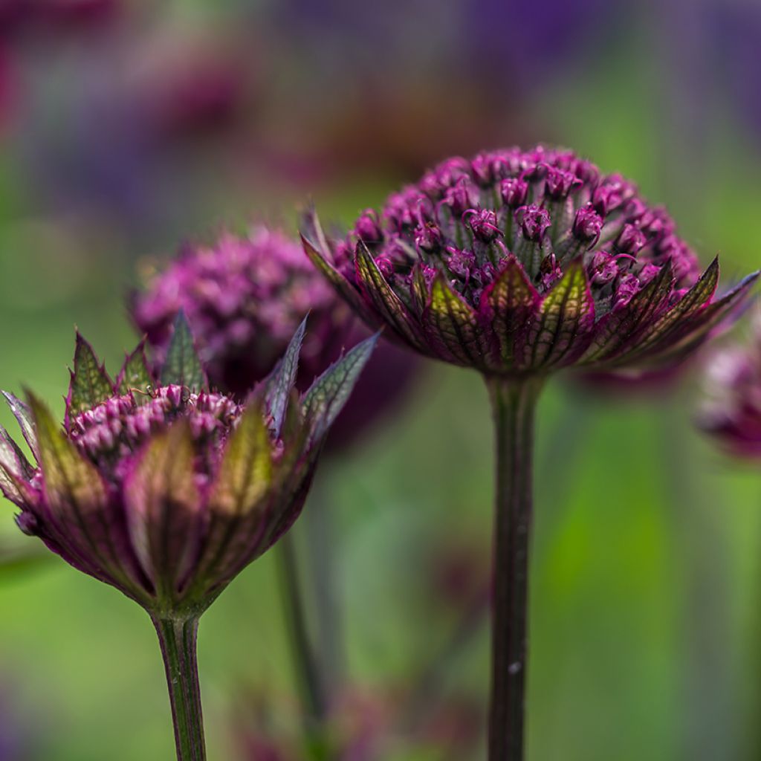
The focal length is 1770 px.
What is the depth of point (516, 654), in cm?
11.3
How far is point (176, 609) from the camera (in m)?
0.105
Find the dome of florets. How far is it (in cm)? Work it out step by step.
Pixel: (526, 267)
Edges: (304, 241), (745, 289)
Apparent size = √((745 - 304)² + (289 - 241)²) = 444 px
Actual size ≈ 2.8 cm
Depth = focal length · actual size / apparent size = 1770 · 2.8 / 444 = 11.2 cm
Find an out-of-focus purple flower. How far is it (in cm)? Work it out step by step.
Pixel: (265, 319)
Edges: (165, 272), (405, 386)
Apparent size = √((405 - 165)² + (386 - 272)²) = 266 px
Actual size ≈ 2.1 cm
Depth = focal length · actual size / apparent size = 1770 · 2.1 / 266 = 14.0 cm
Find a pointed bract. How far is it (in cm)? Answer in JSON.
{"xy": [284, 380], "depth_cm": 11.0}
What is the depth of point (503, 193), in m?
0.115
